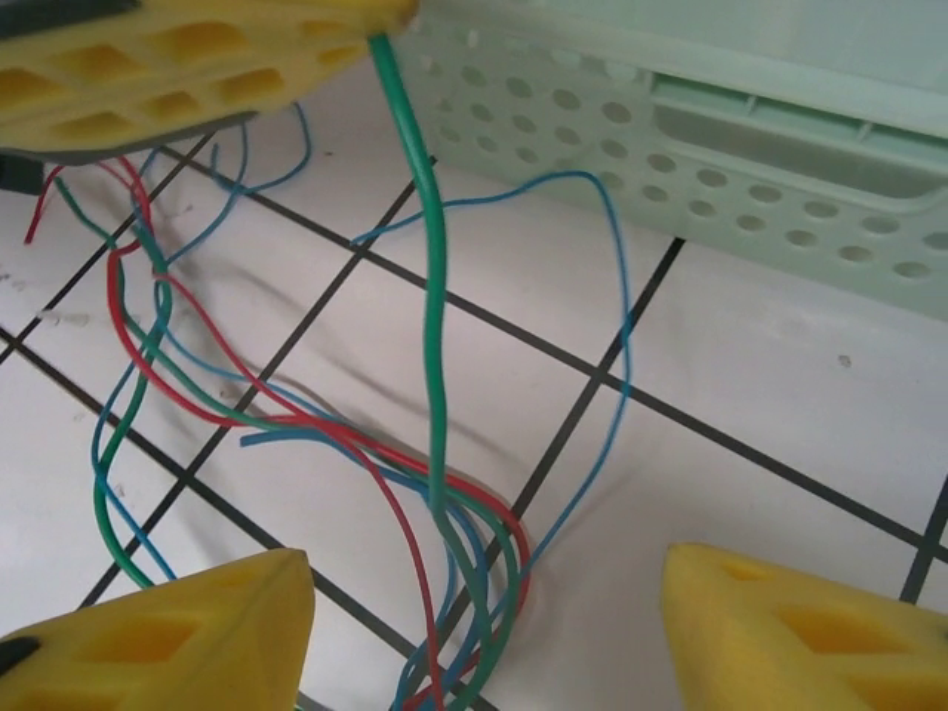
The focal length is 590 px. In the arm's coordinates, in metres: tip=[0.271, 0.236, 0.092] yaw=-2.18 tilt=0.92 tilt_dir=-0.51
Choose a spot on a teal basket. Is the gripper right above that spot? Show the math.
Teal basket: at (772, 134)
Where the gripper would land: (523, 605)
Error right in the picture: about 0.070 m
Error up in the picture: about 0.100 m
Picture right, in the arm's axes = (cos(yaw), sin(yaw)) = (cos(-2.18), sin(-2.18)) = (-0.572, -0.820)
Picture up, in the arm's axes = (-sin(yaw), cos(yaw)) = (0.820, -0.572)
Move = error right * picture right + error up * picture up = 0.070 * (-0.572, -0.820) + 0.100 * (0.820, -0.572) = (0.042, -0.115) m
Goal = tip + move = (0.271, 0.236) + (0.042, -0.115) = (0.313, 0.121) m
Length of the move = sqrt(0.042^2 + (-0.115)^2) = 0.122 m
Lined up (within 0.02 m)? 0.122 >= 0.02, so no
